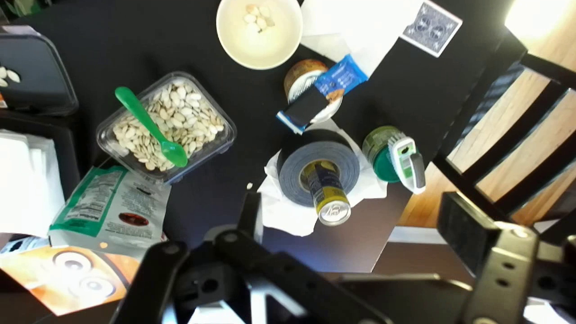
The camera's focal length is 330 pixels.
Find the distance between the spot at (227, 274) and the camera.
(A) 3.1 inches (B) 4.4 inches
B
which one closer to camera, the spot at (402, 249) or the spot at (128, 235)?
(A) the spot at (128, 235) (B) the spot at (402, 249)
A
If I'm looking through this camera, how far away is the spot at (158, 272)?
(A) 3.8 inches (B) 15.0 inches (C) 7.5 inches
A
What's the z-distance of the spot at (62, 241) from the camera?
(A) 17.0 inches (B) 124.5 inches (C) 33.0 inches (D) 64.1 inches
A
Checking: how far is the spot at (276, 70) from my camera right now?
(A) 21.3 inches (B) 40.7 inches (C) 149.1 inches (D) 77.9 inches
A
